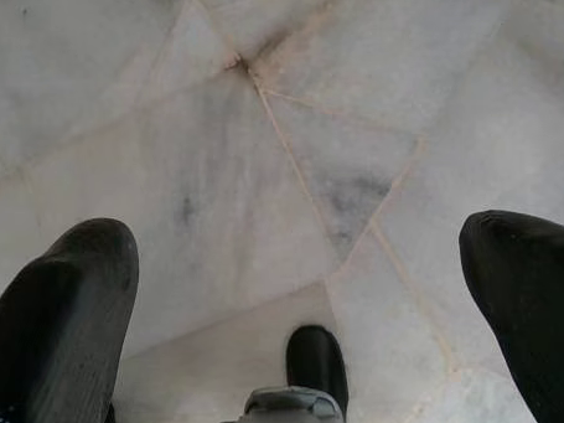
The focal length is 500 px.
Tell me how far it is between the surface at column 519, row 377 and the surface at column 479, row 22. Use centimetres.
68.0 cm.
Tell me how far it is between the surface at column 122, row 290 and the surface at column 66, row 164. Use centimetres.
68.9 cm.
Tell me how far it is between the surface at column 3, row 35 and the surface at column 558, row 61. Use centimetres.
82.5 cm.
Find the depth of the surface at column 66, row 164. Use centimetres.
71.1 cm.
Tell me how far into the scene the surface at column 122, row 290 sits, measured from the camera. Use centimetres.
9.0 cm.
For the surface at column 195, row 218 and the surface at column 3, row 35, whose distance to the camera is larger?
The surface at column 3, row 35.
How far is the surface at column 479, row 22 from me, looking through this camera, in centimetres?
67.0 cm.
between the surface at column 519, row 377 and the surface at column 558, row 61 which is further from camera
The surface at column 558, row 61.
